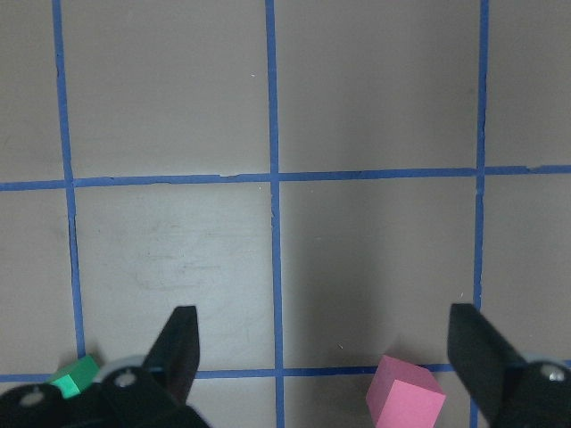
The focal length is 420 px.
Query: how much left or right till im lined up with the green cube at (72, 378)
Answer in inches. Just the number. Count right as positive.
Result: -10.1
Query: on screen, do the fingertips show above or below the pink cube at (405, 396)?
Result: above
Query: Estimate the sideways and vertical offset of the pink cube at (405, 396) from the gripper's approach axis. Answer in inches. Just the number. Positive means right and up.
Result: (+4.1, -8.4)
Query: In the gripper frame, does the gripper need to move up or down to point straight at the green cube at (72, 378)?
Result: down
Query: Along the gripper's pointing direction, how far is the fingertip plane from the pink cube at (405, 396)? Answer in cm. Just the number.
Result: 24.9
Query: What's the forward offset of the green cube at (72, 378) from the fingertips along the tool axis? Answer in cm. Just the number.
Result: 25.3
